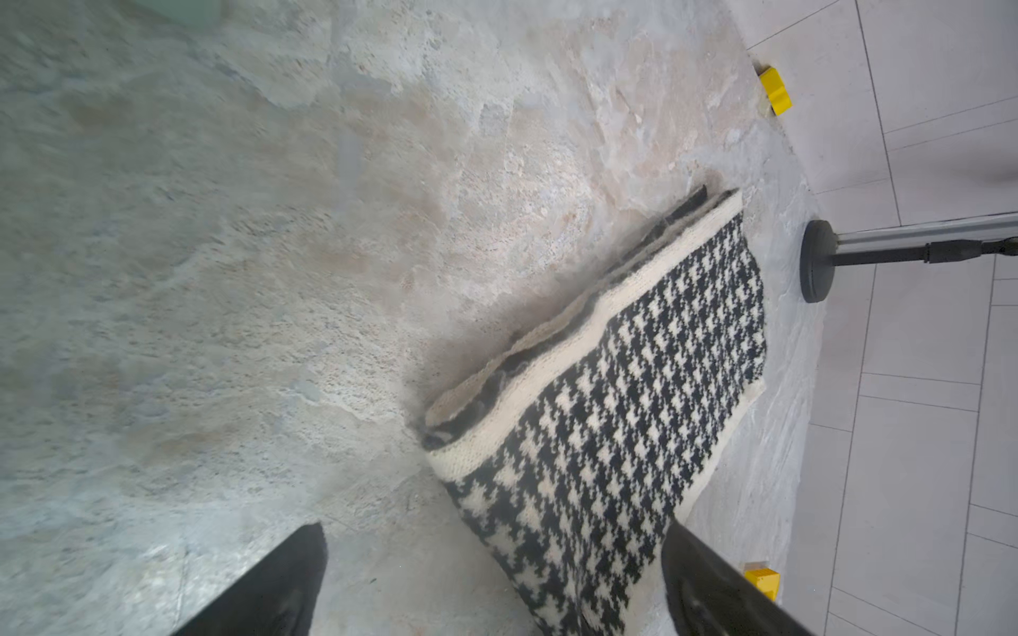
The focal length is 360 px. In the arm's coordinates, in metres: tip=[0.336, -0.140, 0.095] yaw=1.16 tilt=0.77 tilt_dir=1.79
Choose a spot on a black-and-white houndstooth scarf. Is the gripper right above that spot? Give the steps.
Black-and-white houndstooth scarf: pixel (574, 444)
Going straight down, the gripper lands at: (385, 442)
Offset right in the picture ≈ 0.107 m
Offset up in the picture ≈ -0.021 m
Picture right, in the arm's axes = (cos(yaw), sin(yaw)) = (cos(1.16), sin(1.16)) = (0.399, 0.917)
Picture up, in the arm's axes = (-sin(yaw), cos(yaw)) = (-0.917, 0.399)
Move = offset right × picture right + offset up × picture up = 0.107 × (0.399, 0.917) + (-0.021) × (-0.917, 0.399) = (0.062, 0.090) m
Target = tip + move = (0.336, -0.140) + (0.062, 0.090) = (0.398, -0.050) m
Distance to move = √(0.062² + 0.090²) = 0.109 m
Lined up (within 0.02 m)? 0.109 ≥ 0.02, so no
